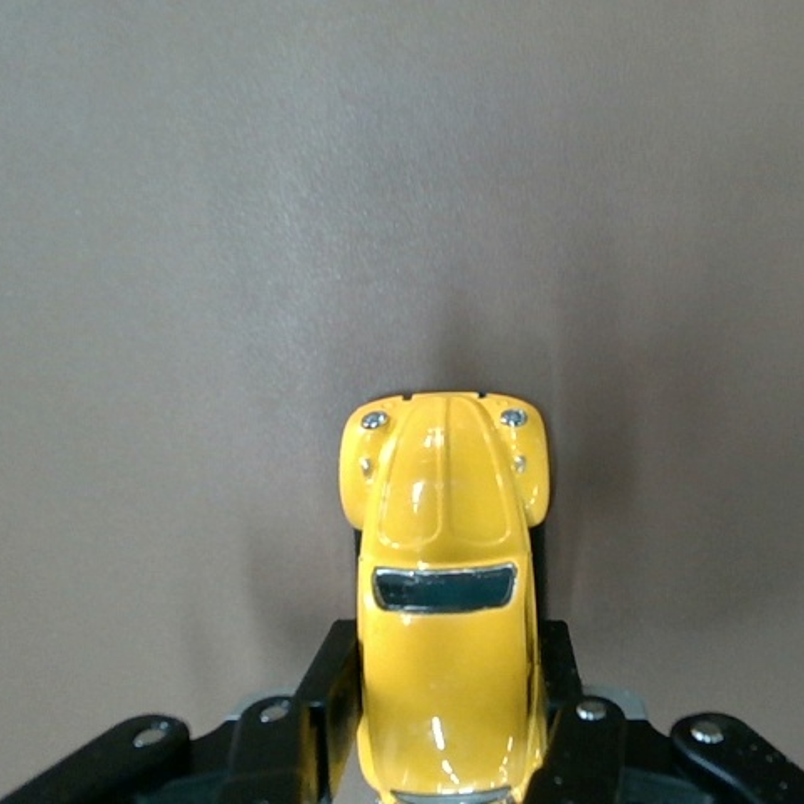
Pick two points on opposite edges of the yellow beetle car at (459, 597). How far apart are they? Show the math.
Physical size ≈ 3.7 cm
Edge pixels: (357, 597), (535, 597)
Size in pixels = 535 − 357 = 178 px
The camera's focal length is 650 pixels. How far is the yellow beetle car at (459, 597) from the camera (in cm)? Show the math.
Distance = focal length × physical size / size in pixels = 650 × 3.7 / 178 = 13.5 cm
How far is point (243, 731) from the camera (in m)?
0.11
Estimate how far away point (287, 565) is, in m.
0.16
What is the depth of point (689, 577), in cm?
16.1
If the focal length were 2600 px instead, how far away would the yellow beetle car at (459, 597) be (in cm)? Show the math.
Distance = focal length × physical size / size in pixels = 2600 × 3.7 / 178 = 54.0 cm
